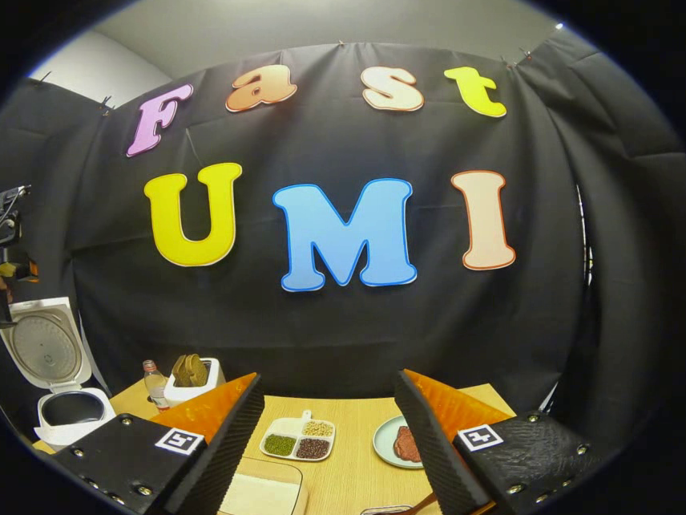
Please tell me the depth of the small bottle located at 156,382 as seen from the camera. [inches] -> Approximately 15.4 inches.
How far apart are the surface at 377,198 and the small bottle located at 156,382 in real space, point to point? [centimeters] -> Approximately 72.4 centimeters.
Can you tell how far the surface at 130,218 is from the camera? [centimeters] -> Approximately 60.6 centimeters.
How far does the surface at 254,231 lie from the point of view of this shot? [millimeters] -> Approximately 624 millimeters.
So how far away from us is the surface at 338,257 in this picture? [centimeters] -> Approximately 62.3 centimeters.
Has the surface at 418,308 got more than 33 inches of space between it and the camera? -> No.
